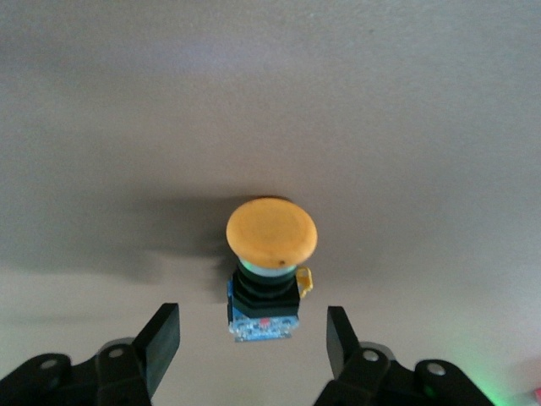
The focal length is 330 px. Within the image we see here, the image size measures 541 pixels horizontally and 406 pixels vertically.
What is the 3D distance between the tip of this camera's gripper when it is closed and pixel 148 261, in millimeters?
64

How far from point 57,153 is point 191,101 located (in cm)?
5.7

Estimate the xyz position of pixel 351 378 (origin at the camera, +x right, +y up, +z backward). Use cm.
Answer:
(2.3, -5.0, -9.4)

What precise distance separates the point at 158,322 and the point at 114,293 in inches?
2.41

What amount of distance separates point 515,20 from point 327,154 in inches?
3.16

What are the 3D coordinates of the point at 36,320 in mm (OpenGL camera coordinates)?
(-137, -66, -188)

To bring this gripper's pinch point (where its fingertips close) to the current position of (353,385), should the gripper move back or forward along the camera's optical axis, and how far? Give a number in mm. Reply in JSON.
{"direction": "back", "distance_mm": 75}

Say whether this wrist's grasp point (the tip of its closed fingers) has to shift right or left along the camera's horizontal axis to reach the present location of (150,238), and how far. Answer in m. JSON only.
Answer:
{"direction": "left", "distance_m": 0.049}

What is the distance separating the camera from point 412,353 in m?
0.279

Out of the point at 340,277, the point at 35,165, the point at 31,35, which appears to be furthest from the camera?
the point at 340,277

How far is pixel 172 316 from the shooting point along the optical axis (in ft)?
0.480

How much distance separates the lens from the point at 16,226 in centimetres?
14.5

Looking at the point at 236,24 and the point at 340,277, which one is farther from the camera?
the point at 340,277

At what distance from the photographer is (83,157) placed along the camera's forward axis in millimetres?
128

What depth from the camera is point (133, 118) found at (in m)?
0.121

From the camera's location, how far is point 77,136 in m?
0.123

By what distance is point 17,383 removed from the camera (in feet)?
0.309

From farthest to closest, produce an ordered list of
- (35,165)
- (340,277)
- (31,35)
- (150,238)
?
(340,277)
(150,238)
(35,165)
(31,35)

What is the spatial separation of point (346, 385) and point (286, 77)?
10.1cm

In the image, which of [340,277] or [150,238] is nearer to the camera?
[150,238]

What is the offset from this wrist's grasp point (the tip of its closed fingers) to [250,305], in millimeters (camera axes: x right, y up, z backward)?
(0, 17, 14)

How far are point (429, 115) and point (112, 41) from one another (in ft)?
0.400

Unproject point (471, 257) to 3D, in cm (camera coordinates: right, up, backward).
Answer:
(12.3, -3.2, -20.2)

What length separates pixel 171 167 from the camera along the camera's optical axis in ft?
0.445

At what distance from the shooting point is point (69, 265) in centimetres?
16.4

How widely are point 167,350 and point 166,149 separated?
86 mm
